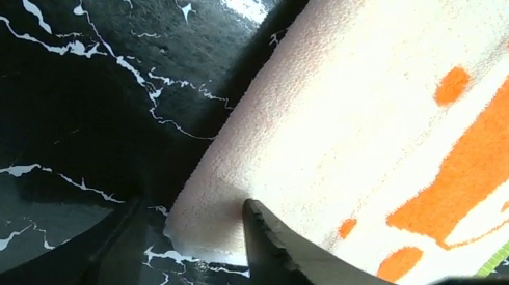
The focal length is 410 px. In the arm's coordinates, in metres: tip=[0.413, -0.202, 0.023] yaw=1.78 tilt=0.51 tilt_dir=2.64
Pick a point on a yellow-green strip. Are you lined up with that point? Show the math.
Yellow-green strip: pixel (500, 258)
Spot straight below the gripper: (192, 208)
Offset right in the image ≈ 0.215 m
Offset up in the image ≈ -0.092 m
Image right, in the arm's axes = (cos(yaw), sin(yaw)) = (cos(1.78), sin(1.78)) = (-0.208, 0.978)
Image up, in the arm's axes = (-sin(yaw), cos(yaw)) = (-0.978, -0.208)
Move = offset right * image right + offset up * image up = 0.215 * (-0.208, 0.978) + (-0.092) * (-0.978, -0.208) = (0.045, 0.229) m
New position = tip + move = (0.413, -0.202) + (0.045, 0.229) = (0.458, 0.027) m
Distance to move = sqrt(0.045^2 + 0.229^2) = 0.233 m
Lined up (within 0.02 m)? 0.233 >= 0.02, so no
